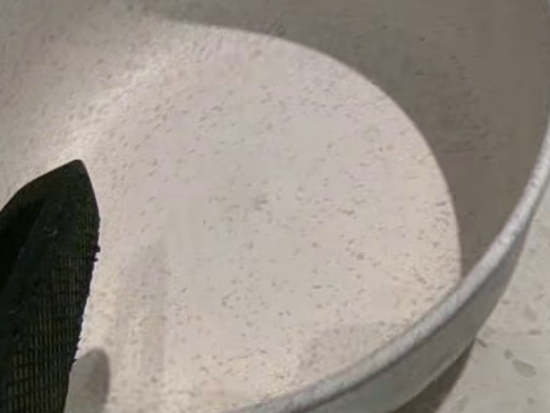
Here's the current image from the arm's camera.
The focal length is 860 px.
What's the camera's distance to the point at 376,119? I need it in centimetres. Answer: 20.9 centimetres
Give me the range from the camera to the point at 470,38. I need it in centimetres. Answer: 18.9 centimetres
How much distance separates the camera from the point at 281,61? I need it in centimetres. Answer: 22.0 centimetres
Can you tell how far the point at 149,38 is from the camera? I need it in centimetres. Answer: 21.5 centimetres
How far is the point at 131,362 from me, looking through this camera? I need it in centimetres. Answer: 18.0 centimetres
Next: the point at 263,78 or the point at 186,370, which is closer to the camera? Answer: The point at 186,370
